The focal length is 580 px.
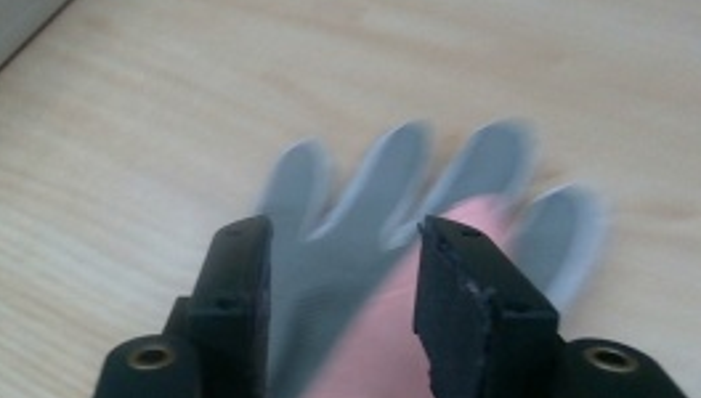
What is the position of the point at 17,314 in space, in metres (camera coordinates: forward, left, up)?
(0.209, 0.129, -0.045)

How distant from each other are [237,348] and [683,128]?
244 millimetres

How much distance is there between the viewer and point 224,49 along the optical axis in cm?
29.6

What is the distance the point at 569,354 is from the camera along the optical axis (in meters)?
0.07

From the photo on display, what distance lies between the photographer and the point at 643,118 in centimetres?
26.2

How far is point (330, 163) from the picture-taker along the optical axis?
251mm

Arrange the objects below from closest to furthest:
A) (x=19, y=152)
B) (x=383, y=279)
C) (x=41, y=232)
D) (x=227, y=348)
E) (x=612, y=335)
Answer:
(x=227, y=348) → (x=383, y=279) → (x=612, y=335) → (x=41, y=232) → (x=19, y=152)

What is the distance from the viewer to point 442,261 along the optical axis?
93 mm

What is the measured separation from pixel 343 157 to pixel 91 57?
15.0cm

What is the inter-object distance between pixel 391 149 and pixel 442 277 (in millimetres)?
138

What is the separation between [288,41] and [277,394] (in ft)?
0.64

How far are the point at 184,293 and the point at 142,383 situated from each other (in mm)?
157

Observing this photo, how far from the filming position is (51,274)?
21.9 cm

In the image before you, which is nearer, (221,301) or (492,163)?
(221,301)

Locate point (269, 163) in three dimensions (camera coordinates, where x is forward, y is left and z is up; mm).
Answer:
(251, 36, 15)

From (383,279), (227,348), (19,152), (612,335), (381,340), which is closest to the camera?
(227,348)

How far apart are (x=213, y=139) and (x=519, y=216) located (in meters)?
0.14

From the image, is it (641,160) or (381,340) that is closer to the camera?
(381,340)

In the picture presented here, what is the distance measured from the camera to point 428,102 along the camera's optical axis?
0.27m

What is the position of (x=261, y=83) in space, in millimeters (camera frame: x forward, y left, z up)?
(280, 43, 55)

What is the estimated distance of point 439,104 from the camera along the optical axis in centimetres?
26.9

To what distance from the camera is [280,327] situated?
0.17 meters
